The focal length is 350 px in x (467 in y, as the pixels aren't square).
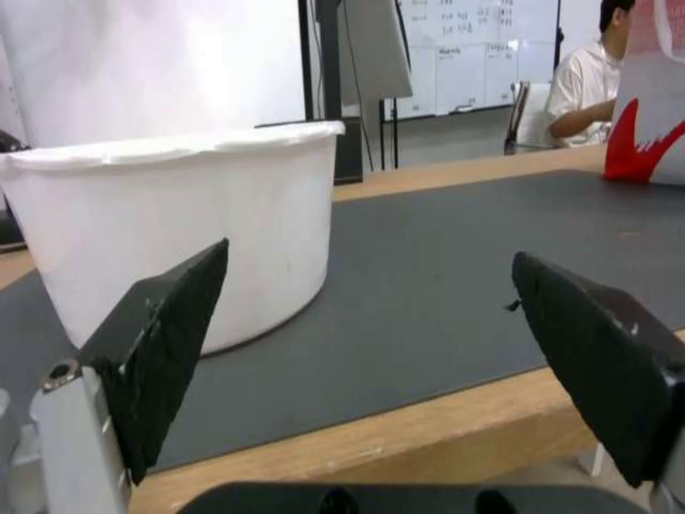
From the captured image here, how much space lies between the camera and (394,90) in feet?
5.893

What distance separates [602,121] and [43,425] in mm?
2109

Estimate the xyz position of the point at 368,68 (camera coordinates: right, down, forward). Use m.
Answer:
(0.145, -0.749, 1.826)

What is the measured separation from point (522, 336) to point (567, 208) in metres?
0.294

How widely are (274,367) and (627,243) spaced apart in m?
0.346

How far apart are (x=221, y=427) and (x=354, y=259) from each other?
7.83 inches

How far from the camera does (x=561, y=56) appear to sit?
294.9cm

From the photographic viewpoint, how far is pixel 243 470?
5.81 inches

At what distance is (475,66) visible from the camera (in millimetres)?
2774

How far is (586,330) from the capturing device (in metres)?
0.088

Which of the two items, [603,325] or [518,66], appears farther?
[518,66]

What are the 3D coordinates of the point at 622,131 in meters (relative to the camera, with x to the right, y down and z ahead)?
(0.409, -0.138, 0.498)

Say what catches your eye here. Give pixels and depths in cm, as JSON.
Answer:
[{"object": "bowl", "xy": [178, 208], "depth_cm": 18.7}]

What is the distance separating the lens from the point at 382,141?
8.827 feet

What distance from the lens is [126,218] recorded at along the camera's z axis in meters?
0.184

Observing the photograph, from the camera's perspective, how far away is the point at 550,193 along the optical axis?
19.91 inches

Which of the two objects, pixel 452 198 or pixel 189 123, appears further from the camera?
pixel 189 123

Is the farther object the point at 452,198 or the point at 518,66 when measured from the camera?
the point at 518,66
